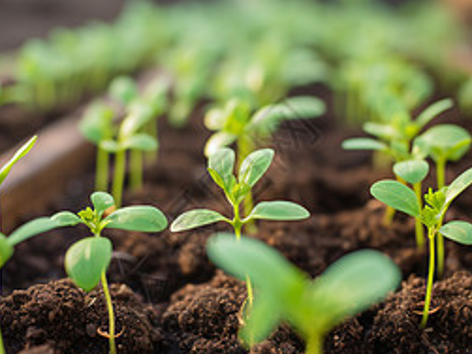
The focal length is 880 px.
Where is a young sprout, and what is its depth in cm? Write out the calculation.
Pixel: (303, 294)
Opposite edges: (209, 257), (380, 300)
Apparent size = sqrt((380 - 209)^2 + (300 - 257)^2) = 176 px
True size ≈ 4.0 cm
Distance from the camera = focal length * true size / apparent size = 880 * 4.0 / 176 = 20.0 cm
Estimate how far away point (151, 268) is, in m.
0.321
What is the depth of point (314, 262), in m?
0.307
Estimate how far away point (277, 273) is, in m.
0.195
